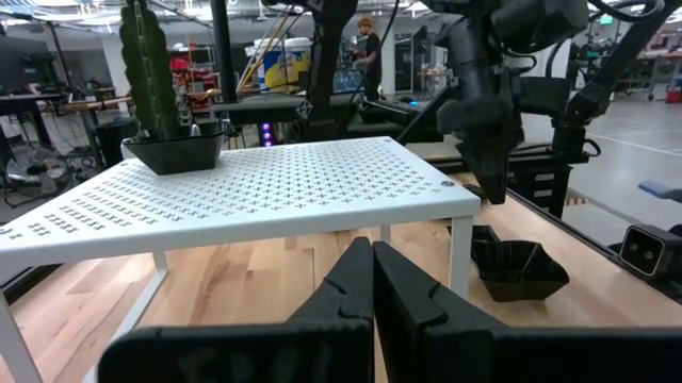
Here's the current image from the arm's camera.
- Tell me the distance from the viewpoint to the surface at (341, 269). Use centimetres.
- ~8.2 centimetres
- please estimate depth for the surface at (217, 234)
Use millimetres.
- ~215 millimetres
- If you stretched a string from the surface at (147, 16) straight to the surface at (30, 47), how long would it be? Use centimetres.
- ~360.7 centimetres
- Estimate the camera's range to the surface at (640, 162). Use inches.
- ~98.7 inches
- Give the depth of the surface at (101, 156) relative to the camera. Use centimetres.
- ~312.9 centimetres
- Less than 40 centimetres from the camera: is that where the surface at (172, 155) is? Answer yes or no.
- Yes
